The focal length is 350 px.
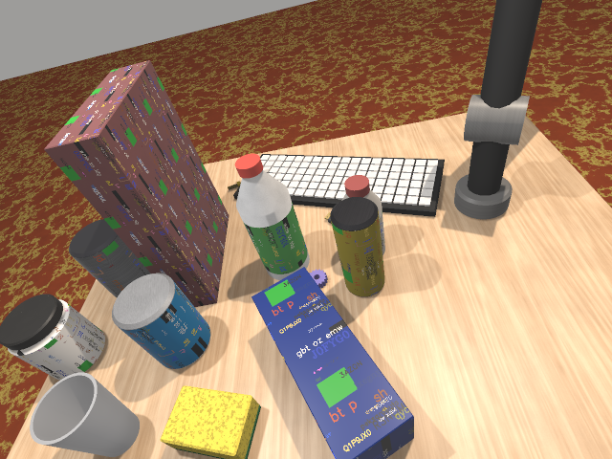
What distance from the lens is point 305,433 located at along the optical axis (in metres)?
0.37

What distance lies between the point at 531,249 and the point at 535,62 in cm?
225.6

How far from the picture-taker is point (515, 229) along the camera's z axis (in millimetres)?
487

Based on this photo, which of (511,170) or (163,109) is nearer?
(163,109)

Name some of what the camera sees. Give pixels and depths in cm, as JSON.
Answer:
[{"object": "box", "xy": [146, 179], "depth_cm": 38.5}, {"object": "jar", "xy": [52, 337], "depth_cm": 42.3}, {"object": "keyboard", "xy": [385, 176], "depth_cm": 59.8}, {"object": "can", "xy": [359, 245], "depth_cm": 38.8}]

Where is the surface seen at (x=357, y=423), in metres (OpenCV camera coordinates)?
(0.043, 0.165, 0.301)

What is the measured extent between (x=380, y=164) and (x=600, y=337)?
0.39m

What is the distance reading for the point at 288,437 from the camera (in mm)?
368

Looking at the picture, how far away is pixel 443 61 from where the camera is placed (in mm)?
2411

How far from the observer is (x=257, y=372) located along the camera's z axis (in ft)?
1.39

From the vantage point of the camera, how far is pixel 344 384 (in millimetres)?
325

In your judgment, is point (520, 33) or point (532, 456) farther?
point (520, 33)

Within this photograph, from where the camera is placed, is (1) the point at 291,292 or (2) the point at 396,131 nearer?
(1) the point at 291,292

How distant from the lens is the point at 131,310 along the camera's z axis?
388mm

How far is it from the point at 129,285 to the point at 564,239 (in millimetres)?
547

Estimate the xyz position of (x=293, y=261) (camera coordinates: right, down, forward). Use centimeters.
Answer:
(-1.8, 4.4, 48.8)

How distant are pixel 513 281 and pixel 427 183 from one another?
0.20 meters

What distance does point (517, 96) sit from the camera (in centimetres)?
40.4
